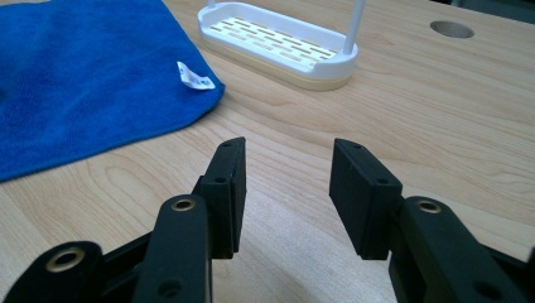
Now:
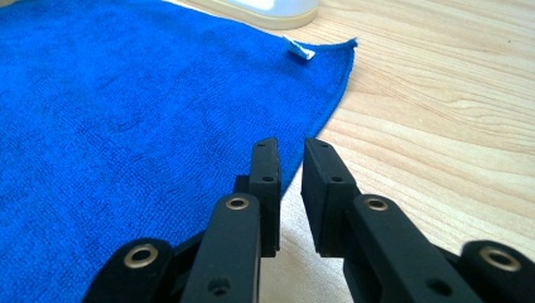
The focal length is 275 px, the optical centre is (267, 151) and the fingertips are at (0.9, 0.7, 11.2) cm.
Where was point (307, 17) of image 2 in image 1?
[343, 80]
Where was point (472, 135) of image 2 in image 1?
[521, 213]
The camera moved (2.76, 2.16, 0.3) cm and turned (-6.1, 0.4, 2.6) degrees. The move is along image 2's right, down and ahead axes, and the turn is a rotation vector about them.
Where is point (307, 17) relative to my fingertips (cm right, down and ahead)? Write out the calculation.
Match in image 1: (343, 80)
Lens distortion: small
Corrected for the turn = (343, 80) rotated by (6.1, -0.4, -2.6) degrees = (339, 44)
Parallax in x = 339 - 307 = 32 px
Pixels from centre = 339 - 267 = 72 px
Depth = (focal length * move right - pixels from centre * move ahead) / parallax = (275 * 2.76 - 72 * 0.3) / 32 = (759 - 21.6) / 32 = 737.4 / 32 = 23.0 cm
Right of the camera = (x - centre x) * depth / focal length = (307 - 267) * 23.0 / 275 = 3.3 cm
Down from the camera = (y - centre y) * depth / focal length = (17 - 151) * 23.0 / 275 = -11.2 cm
Offset = (right, down, depth) - fingertips = (3.3, -11.2, 23.0) - (0.9, 0.7, 11.2) = (2.4, -11.9, 11.8) cm
Between the fingers? no
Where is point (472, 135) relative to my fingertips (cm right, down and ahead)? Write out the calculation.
Match in image 1: (521, 213)
Lens distortion: small
Corrected for the turn = (521, 213) rotated by (6.1, -0.4, -2.6) degrees = (515, 171)
Parallax in x = 515 - 472 = 43 px
Pixels from centre = 515 - 267 = 248 px
Depth = (focal length * move right - pixels from centre * move ahead) / parallax = (275 * 2.76 - 248 * 0.3) / 43 = (759 - 74.4) / 43 = 684.6 / 43 = 15.9 cm
Right of the camera = (x - centre x) * depth / focal length = (472 - 267) * 15.9 / 275 = 11.9 cm
Down from the camera = (y - centre y) * depth / focal length = (135 - 151) * 15.9 / 275 = -0.9 cm
Offset = (right, down, depth) - fingertips = (11.9, -0.9, 15.9) - (0.9, 0.7, 11.2) = (11.0, -1.6, 4.7) cm
Between the fingers? no
